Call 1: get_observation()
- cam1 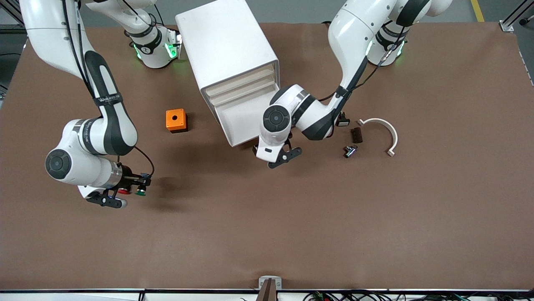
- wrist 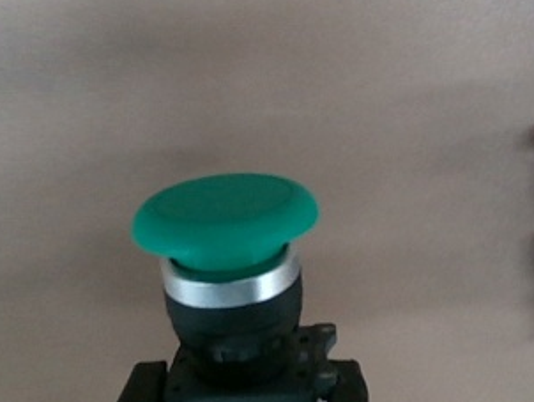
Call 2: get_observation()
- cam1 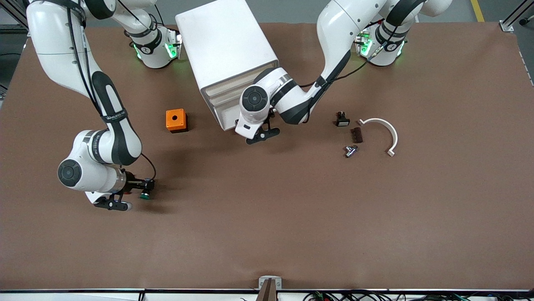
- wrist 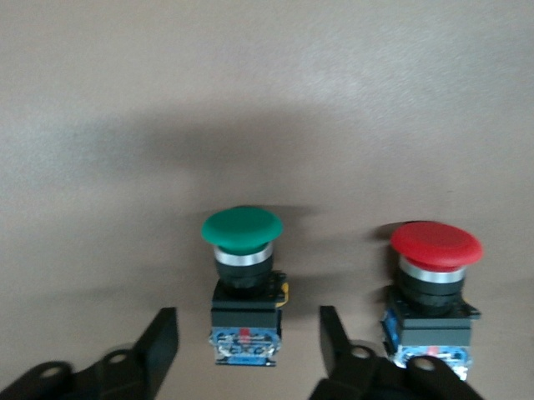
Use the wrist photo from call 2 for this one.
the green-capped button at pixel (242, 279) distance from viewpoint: 155 mm.
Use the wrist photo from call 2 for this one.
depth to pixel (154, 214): 176 mm.
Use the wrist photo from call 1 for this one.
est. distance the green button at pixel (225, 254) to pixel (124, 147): 114 mm.
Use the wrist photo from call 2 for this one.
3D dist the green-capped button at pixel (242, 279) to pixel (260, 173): 54 mm.
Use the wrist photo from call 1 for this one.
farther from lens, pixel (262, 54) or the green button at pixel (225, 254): Pixel (262, 54).
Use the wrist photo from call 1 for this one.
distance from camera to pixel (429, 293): 244 mm.
